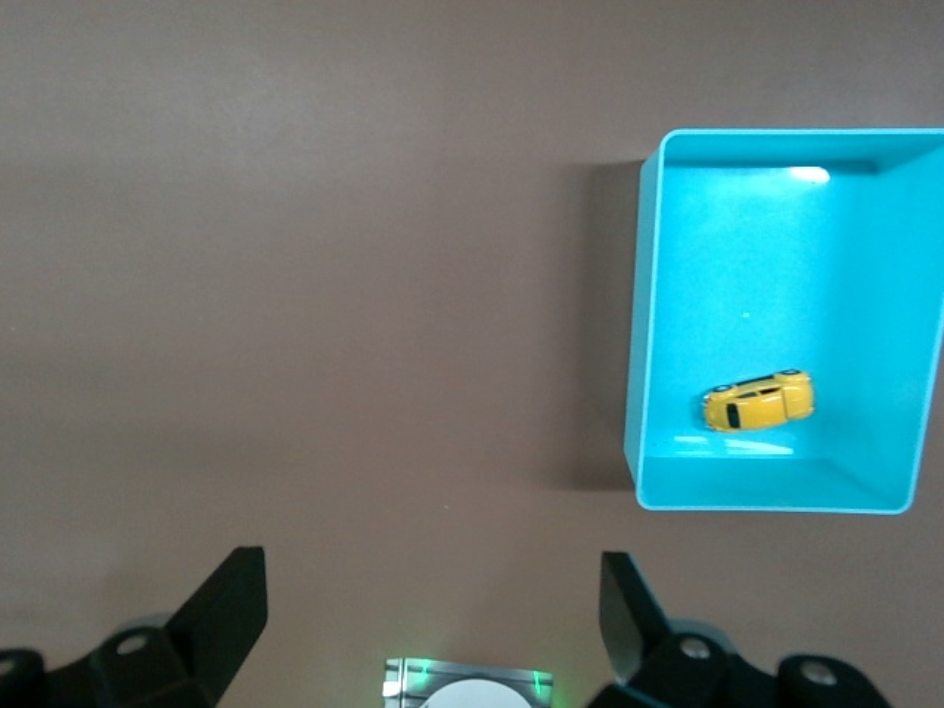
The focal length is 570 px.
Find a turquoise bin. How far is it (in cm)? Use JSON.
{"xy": [791, 244], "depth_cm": 54.6}
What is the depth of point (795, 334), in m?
0.564
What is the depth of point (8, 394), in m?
0.617
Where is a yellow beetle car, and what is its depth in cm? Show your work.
Position in the image: (764, 401)
Edges: (704, 416), (811, 390)
Apparent size = sqrt((811 - 704)**2 + (416 - 390)**2) = 110 px
Real size ~ 10.2 cm
Depth = focal length * real size / apparent size = 570 * 10.2 / 110 = 52.9 cm
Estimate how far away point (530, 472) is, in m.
0.608
